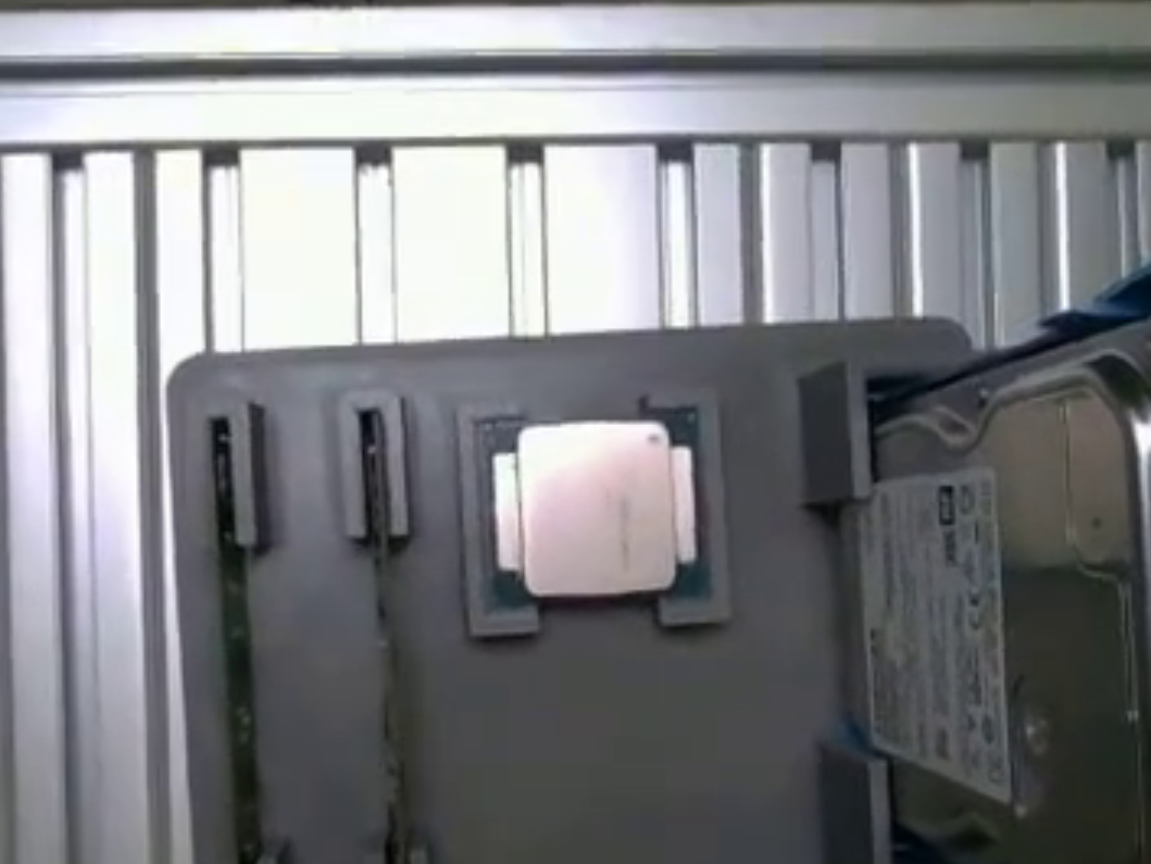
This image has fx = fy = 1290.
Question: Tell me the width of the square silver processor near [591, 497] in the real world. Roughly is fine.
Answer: About 5 cm

